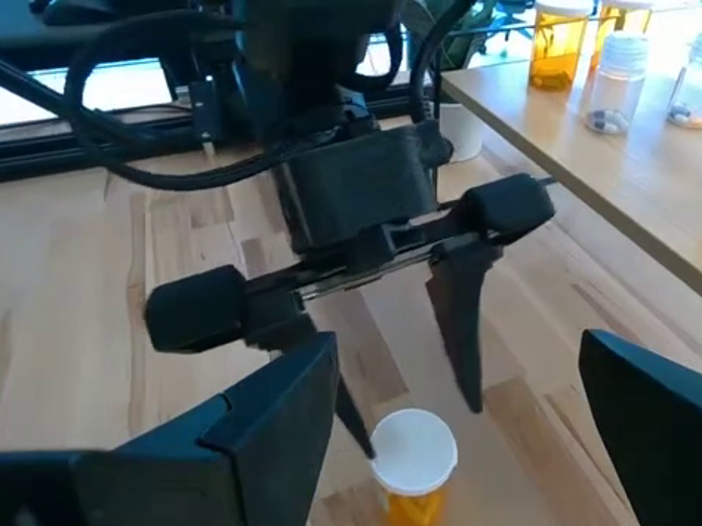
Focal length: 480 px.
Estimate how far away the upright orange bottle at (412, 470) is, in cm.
24.0
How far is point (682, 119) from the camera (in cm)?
35.3
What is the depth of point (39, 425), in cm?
31.8
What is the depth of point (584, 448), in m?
0.315
